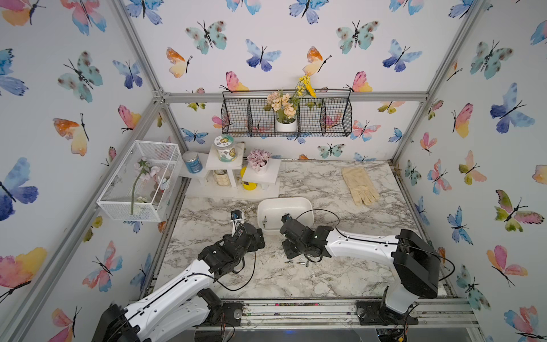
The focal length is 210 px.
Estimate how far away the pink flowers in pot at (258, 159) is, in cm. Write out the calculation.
Edges: (248, 155), (268, 163)
True span ≈ 8.7 cm
Span in pixels = √((268 − 248)² + (163 − 155)²) = 22 px
Depth = focal length × true span / span in pixels = 210 × 8.7 / 22 = 83.0 cm
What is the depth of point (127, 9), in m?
0.728
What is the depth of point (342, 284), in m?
0.824
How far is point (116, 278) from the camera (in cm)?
71.0
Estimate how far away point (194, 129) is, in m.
1.114
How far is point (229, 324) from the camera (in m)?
0.733
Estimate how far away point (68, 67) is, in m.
0.587
